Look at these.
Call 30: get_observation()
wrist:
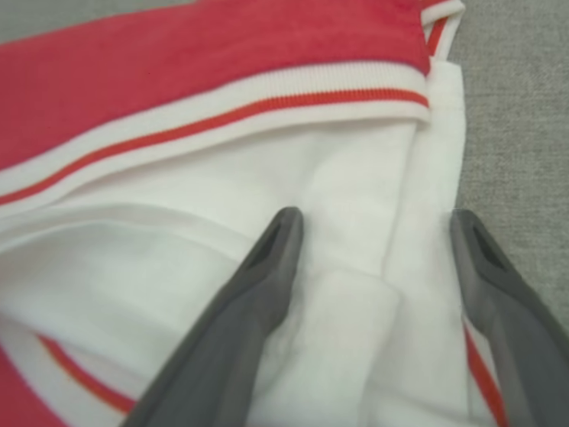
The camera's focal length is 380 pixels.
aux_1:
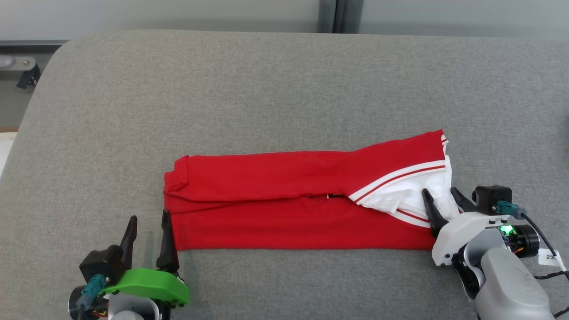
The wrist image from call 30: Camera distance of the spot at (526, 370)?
6.0cm.
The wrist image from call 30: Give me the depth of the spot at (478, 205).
9.1cm.
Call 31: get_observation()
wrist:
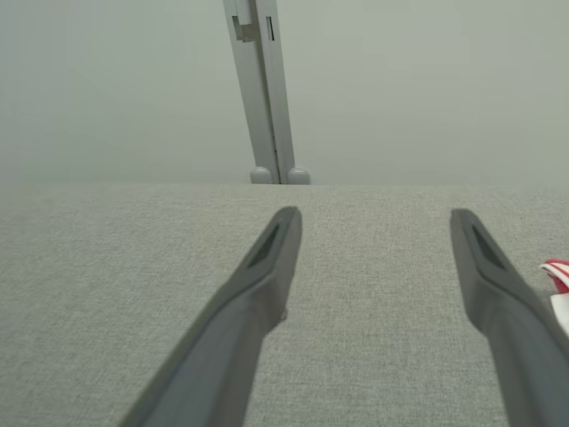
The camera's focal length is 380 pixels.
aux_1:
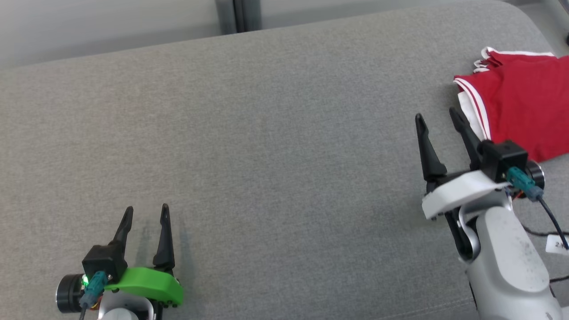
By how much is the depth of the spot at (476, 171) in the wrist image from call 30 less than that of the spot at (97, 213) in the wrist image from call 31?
34.2cm.
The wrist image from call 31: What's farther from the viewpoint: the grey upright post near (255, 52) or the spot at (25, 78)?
The spot at (25, 78).
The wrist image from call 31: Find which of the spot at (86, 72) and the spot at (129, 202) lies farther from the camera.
The spot at (86, 72).
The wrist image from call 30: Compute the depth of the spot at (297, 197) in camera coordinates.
11.3cm.
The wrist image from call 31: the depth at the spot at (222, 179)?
75.2cm.
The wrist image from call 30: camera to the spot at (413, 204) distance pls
9.9cm.
